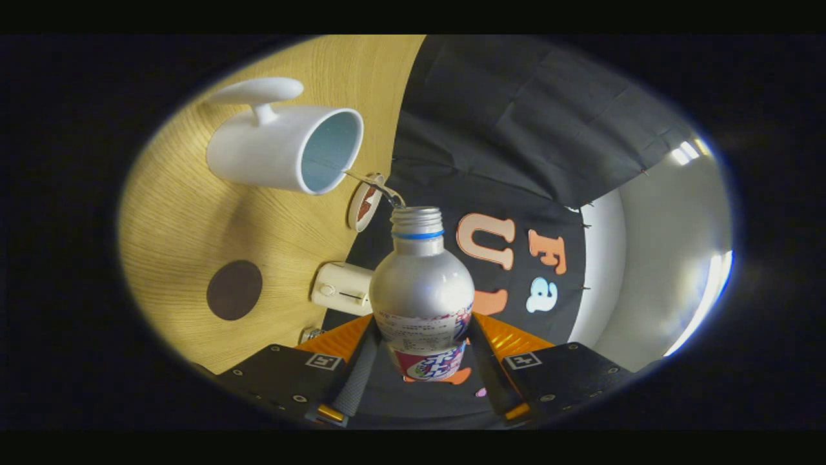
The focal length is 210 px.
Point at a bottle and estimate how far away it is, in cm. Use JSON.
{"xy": [423, 291], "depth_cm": 10.2}
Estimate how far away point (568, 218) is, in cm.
99.7
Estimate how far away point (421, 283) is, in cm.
10.3
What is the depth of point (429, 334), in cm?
10.4
